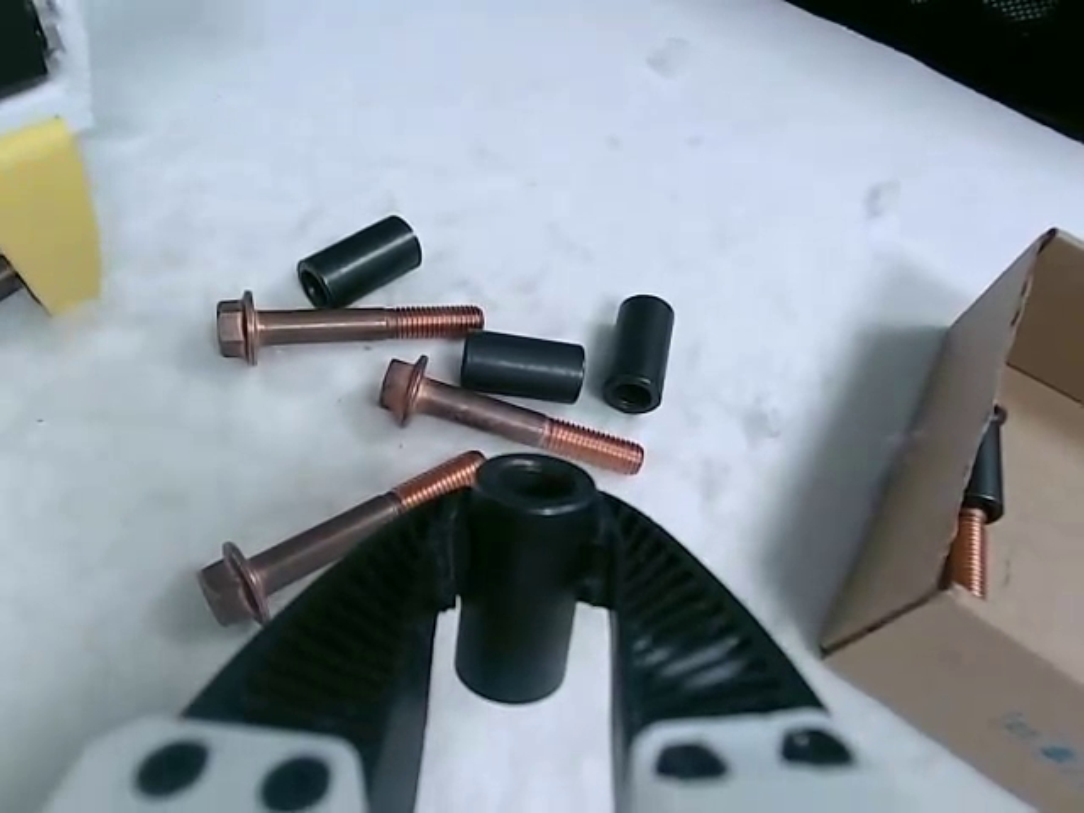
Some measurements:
1. Can you estimate how long the black sleeve is (centimetres)? Roughly is fine.
Around 4 centimeters, longest side.
2. What's the grasp width for the black sleeve (centimetres)? Roughly is fine.
Close to 2 centimeters.
3. what depth is the black sleeve at
Give it in centimetres. Roughly is fine.
The depth is 12 centimeters.
